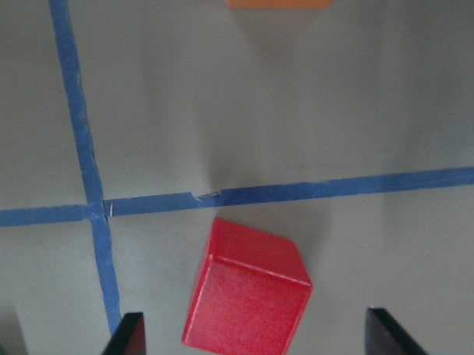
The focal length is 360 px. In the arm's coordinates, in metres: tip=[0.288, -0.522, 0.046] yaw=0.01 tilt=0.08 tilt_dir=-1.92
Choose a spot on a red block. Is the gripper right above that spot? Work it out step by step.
Red block: at (252, 290)
Going straight down, the gripper lands at: (251, 312)
Gap right in the picture ≈ 0.000 m
Gap up in the picture ≈ 0.011 m
Picture right, in the arm's axes = (cos(yaw), sin(yaw)) = (cos(0.01), sin(0.01)) = (1.000, 0.010)
Picture up, in the arm's axes = (-sin(yaw), cos(yaw)) = (-0.010, 1.000)
Move = gap right × picture right + gap up × picture up = 0.000 × (1.000, 0.010) + 0.011 × (-0.010, 1.000) = (0.000, 0.011) m
Goal = tip + move = (0.288, -0.522) + (0.000, 0.011) = (0.288, -0.511) m
Length of the move = √(0.000² + 0.011²) = 0.011 m
Lined up (within 0.02 m)? 0.011 < 0.02, so yes
